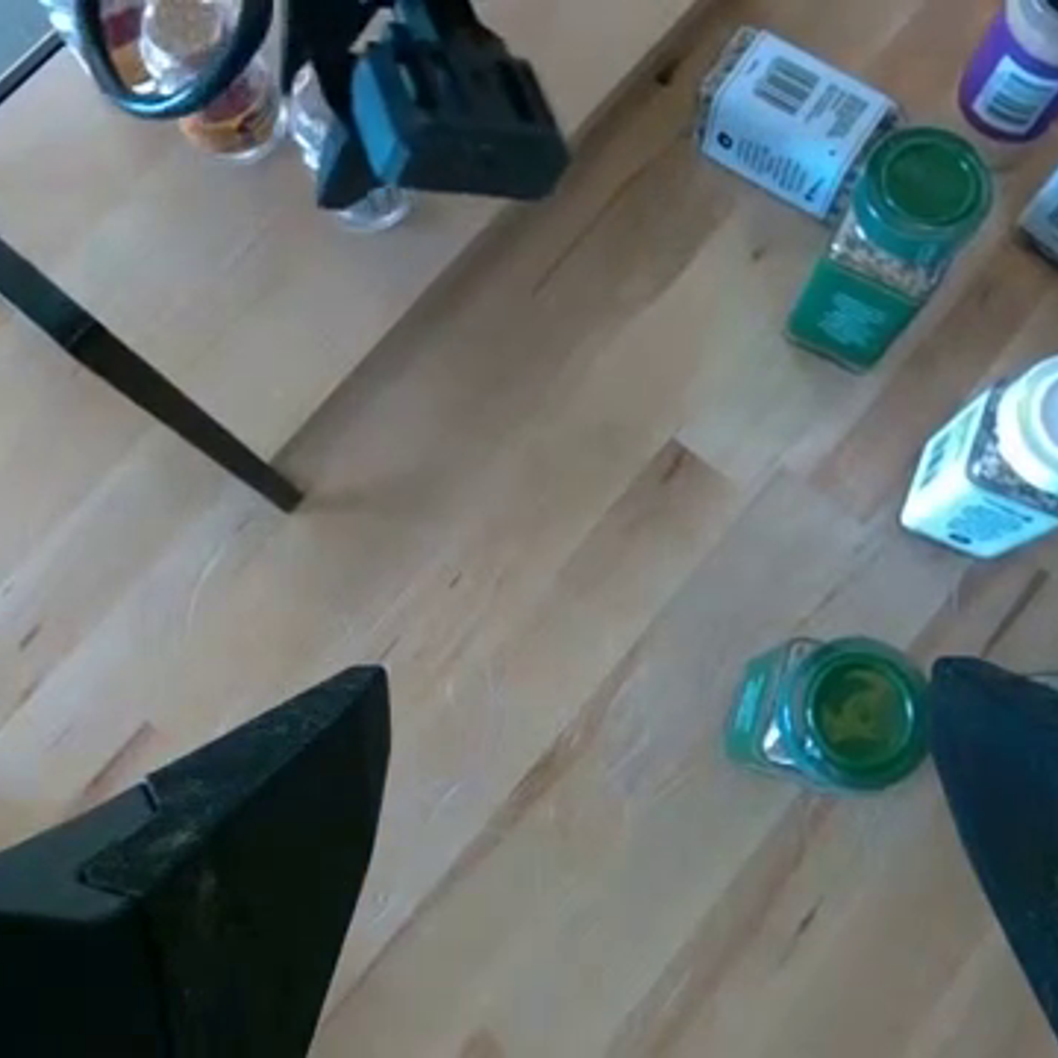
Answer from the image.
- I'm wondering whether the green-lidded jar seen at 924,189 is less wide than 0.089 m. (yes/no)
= yes
